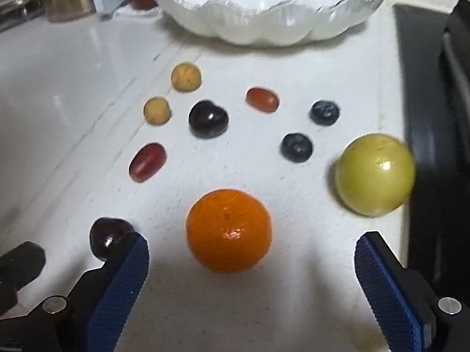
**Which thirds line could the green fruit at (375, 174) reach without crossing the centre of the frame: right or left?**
right

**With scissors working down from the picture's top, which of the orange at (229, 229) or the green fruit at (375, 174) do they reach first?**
the green fruit

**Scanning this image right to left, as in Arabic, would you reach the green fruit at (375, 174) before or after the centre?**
before

